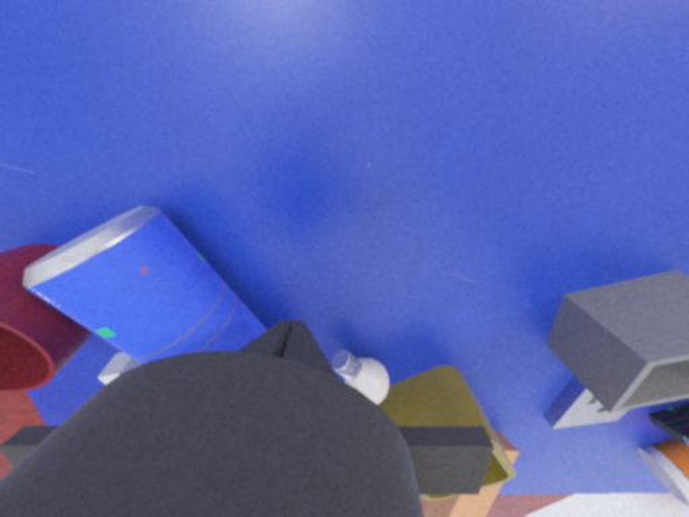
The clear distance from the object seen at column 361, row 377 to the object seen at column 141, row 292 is 27 millimetres.
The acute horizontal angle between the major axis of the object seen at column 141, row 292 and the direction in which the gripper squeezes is 68°.
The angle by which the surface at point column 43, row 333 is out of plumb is 0°.
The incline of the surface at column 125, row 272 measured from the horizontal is 43°.
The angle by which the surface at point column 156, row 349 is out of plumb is 81°.
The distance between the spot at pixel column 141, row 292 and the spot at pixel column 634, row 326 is 274 millimetres.
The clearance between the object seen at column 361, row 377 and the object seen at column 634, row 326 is 145 millimetres.
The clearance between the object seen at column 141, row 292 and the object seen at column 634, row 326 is 208 millimetres.
